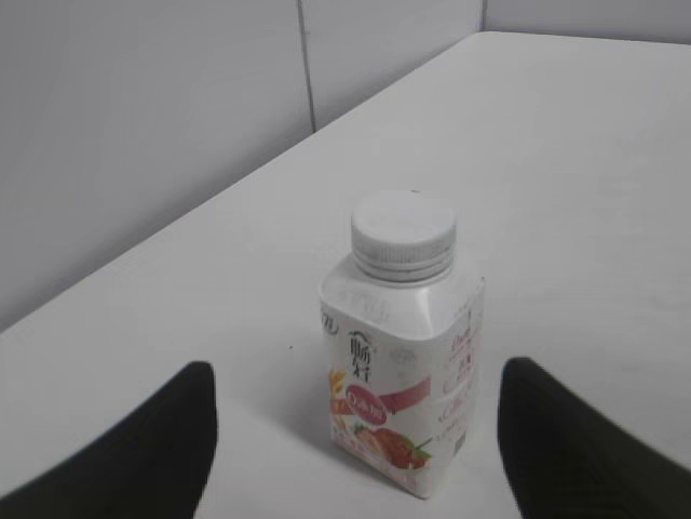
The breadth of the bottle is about 62 millimetres.
